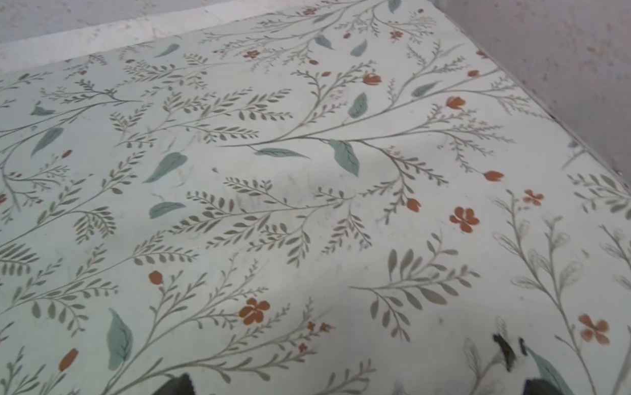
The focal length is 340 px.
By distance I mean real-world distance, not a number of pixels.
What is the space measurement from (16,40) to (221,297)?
1.366 feet

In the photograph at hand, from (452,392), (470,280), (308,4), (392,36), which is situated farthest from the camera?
(308,4)

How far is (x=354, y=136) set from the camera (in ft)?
0.822

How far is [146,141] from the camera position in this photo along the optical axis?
286 mm

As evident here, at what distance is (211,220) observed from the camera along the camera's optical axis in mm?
224

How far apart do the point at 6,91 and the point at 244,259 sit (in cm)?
32.6

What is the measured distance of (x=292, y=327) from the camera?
17.2cm

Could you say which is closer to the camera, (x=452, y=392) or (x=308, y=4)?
(x=452, y=392)

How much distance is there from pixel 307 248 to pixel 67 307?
0.133 metres

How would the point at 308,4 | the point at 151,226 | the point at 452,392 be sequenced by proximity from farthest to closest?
the point at 308,4 > the point at 151,226 > the point at 452,392

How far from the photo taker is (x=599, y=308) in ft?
0.482

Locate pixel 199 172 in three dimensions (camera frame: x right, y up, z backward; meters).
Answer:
(-0.080, 0.016, -0.253)

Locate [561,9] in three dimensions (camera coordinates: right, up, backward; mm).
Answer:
(198, 141, -252)

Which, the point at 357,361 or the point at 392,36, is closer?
the point at 357,361

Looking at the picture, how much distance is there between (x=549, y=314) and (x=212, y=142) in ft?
0.797

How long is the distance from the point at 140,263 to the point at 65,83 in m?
0.244

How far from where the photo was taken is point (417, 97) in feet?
0.874

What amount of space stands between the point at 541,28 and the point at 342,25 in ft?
0.618

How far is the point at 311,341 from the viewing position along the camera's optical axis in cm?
16.6

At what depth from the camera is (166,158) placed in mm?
270

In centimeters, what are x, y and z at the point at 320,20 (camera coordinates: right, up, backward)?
(0.8, 17.7, -37.2)

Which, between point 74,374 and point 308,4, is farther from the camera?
point 308,4

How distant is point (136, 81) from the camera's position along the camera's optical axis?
1.133ft
